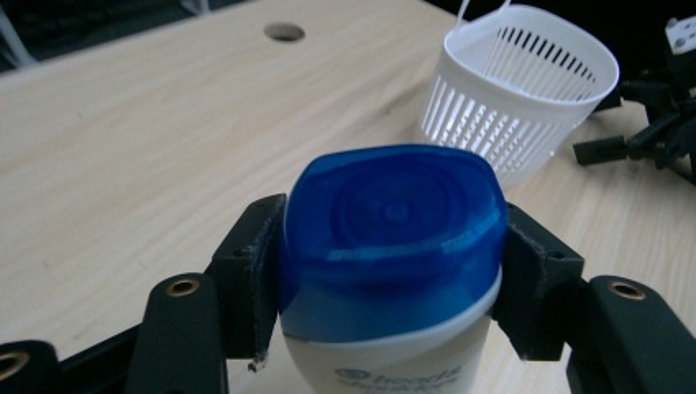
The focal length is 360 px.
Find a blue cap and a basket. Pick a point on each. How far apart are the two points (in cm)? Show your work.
Blue cap: at (394, 225), depth ≈ 7.6 cm
Basket: at (526, 76), depth ≈ 34.7 cm
Gap in the image plane ≈ 20.7 cm
Depth gap = 34.7 - 7.6 = 27.1 cm
Straight-line distance = √(gap in the image plane² + depth gap²) = √(20.7² + 27.1²) = 34.1 cm
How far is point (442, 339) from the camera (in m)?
0.075
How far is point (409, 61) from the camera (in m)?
0.429
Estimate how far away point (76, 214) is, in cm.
23.5
